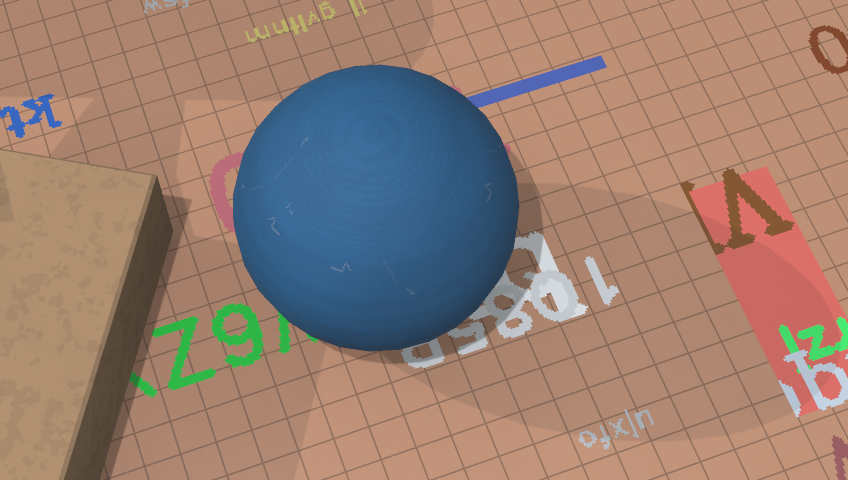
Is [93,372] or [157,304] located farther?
[157,304]

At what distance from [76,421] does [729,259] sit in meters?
0.15

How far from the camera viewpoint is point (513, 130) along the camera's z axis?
39.9 cm

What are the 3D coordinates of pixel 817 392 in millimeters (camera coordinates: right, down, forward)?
(87, 34, 368)

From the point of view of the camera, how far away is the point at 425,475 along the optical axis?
1.180ft

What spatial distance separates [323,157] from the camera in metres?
0.33

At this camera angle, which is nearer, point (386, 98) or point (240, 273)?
point (386, 98)

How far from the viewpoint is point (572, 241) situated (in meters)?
0.39

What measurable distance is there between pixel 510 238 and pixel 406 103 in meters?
0.04

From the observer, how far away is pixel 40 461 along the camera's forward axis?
1.089ft

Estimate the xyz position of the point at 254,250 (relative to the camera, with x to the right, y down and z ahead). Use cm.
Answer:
(-3.4, 0.2, 34.0)

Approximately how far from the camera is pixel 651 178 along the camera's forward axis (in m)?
0.39

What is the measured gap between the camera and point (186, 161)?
0.40 m

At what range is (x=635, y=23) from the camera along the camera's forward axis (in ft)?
1.36

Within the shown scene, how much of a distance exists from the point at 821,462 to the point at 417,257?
103 millimetres

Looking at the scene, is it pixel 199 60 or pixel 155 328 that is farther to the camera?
pixel 199 60

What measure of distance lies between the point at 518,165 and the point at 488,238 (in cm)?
6.1

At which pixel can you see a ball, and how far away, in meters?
[375, 208], 0.325 meters
